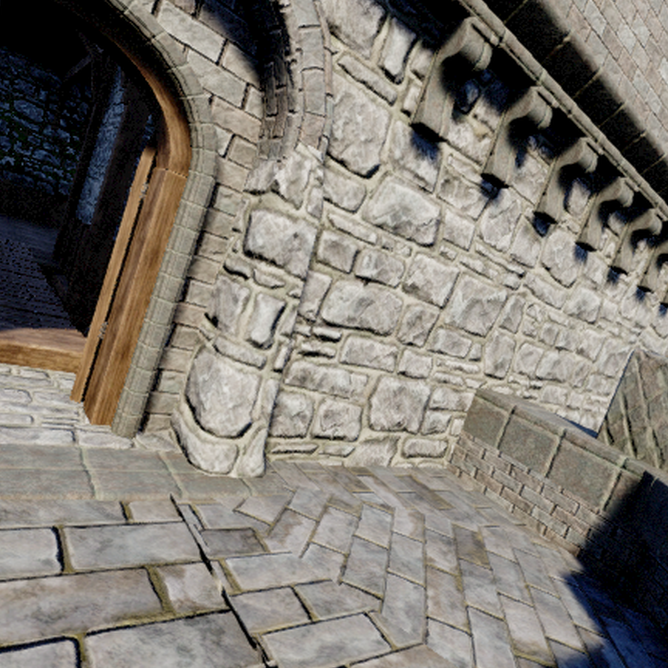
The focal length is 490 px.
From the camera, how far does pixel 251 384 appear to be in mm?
3702

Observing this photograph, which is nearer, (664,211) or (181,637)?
(181,637)

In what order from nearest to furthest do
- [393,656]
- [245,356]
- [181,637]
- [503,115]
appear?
[181,637] → [393,656] → [245,356] → [503,115]

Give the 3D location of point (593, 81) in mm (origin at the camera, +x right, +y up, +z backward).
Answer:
(2502, 2432, -4684)

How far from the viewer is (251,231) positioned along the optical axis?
3688mm

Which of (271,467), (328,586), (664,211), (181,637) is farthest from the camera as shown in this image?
(664,211)

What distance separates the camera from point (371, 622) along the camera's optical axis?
2.63 meters

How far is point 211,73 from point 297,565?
3335 millimetres

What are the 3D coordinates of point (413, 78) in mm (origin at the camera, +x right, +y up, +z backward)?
(656, 2076, -4036)

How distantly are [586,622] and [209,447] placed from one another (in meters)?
2.97

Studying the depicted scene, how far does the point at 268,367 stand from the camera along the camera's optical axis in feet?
12.3

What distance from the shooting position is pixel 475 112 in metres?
4.49

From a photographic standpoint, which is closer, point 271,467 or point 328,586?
point 328,586

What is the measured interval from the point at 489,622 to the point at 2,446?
3209 mm

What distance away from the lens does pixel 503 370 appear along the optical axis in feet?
19.3

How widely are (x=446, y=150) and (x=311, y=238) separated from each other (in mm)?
1708

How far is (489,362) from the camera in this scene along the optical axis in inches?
224

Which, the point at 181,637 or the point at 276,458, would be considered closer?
the point at 181,637

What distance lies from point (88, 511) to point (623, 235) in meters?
6.79

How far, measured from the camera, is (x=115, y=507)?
2977 mm

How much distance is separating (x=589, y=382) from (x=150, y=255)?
636 cm

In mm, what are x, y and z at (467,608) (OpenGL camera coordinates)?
(863, -1765, -3096)

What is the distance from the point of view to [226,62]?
361 cm
